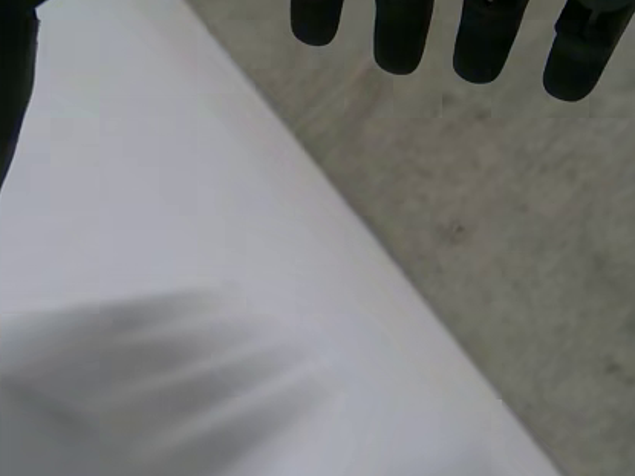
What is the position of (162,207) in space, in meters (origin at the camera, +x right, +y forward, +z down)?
(-0.089, 0.346, -0.017)

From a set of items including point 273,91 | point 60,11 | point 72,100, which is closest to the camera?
point 72,100

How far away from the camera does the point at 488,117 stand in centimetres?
63.4

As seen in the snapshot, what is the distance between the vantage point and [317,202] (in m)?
0.600

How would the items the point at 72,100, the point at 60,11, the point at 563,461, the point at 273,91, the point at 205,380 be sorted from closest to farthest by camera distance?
1. the point at 205,380
2. the point at 72,100
3. the point at 60,11
4. the point at 563,461
5. the point at 273,91

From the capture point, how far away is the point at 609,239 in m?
0.589

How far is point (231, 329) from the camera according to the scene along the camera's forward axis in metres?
0.311

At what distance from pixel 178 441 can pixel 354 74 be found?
54.1cm

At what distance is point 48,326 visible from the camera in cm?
21.9

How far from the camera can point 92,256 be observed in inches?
10.49

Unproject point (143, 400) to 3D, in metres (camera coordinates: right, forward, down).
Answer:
(-0.068, 0.228, 0.063)

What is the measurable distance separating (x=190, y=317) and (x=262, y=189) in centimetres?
22.3

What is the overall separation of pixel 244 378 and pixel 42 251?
0.110 m

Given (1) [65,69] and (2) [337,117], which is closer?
(1) [65,69]

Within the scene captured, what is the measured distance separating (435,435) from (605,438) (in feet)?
0.881

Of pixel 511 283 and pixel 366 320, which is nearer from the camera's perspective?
pixel 366 320

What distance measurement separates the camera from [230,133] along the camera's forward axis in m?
0.536

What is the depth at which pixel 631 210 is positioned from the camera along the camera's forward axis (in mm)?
582

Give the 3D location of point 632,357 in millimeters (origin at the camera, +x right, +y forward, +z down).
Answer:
(301, 581, 115)

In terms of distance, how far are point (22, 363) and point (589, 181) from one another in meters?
0.547

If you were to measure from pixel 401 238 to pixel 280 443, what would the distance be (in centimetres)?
42.0

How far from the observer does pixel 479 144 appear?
2.091ft

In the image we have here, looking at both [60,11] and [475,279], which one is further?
[475,279]
